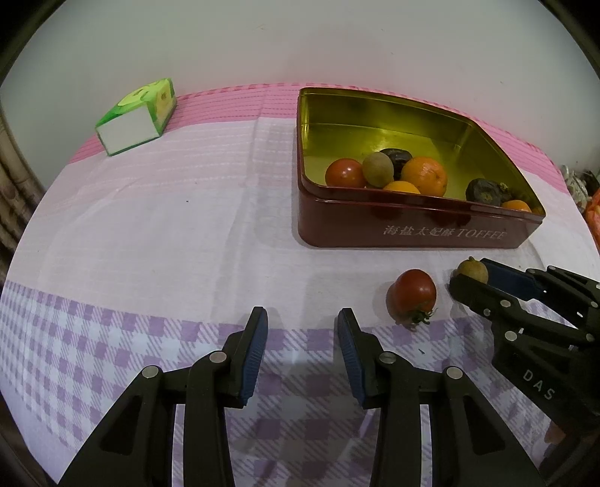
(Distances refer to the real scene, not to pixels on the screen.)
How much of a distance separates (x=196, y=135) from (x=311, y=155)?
0.496ft

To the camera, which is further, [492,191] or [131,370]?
[492,191]

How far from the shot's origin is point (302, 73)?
12.45 inches

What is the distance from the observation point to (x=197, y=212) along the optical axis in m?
0.169

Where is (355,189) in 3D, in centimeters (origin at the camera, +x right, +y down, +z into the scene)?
(2.9, -3.3, 11.3)

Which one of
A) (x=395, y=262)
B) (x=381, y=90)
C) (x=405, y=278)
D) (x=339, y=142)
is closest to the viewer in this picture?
(x=405, y=278)

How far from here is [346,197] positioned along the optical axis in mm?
117

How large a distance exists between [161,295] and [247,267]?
0.064 metres

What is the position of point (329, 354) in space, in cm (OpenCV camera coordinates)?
(1.6, 5.5, 11.6)

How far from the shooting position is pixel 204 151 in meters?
0.215

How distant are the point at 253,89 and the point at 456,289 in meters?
0.407

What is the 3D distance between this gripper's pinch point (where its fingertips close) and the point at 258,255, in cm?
4.7

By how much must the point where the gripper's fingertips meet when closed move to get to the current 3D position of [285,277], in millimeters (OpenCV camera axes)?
(-9, -20, 11)

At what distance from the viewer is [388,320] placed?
0.127m

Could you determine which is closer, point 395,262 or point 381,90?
point 395,262

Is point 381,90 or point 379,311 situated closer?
point 379,311

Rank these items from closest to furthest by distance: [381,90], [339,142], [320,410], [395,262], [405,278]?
1. [320,410]
2. [405,278]
3. [395,262]
4. [339,142]
5. [381,90]

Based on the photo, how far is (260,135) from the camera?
227 millimetres

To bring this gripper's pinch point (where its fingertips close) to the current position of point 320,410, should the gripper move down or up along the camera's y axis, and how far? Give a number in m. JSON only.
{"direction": "down", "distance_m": 0.048}

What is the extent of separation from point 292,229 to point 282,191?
39 millimetres

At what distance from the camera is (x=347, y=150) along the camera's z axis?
0.217 metres

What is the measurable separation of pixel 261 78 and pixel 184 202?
311mm

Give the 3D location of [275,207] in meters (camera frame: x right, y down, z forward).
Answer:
(-0.019, -0.035, 0.171)

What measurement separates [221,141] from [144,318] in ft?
0.652

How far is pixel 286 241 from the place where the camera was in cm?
15.6

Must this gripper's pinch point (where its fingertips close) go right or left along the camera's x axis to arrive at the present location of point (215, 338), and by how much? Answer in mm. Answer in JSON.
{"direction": "left", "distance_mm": 49}

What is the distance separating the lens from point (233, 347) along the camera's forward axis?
8.3cm
